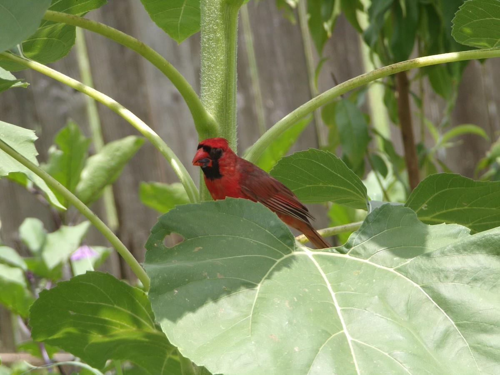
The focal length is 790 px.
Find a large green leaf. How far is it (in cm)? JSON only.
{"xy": [320, 178], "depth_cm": 94.9}
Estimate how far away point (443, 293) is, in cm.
76.5
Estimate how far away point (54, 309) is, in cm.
89.7
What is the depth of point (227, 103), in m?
0.89
